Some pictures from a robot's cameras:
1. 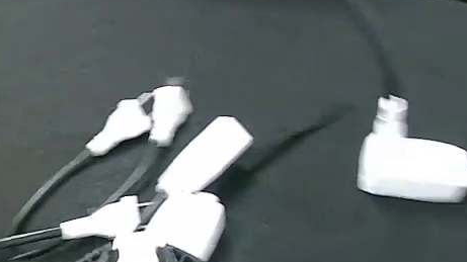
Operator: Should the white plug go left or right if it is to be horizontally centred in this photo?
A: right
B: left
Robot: A
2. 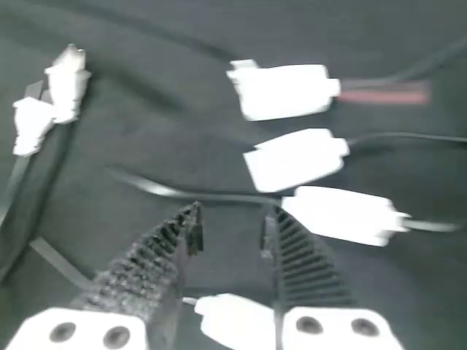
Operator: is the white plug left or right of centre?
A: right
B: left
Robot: A
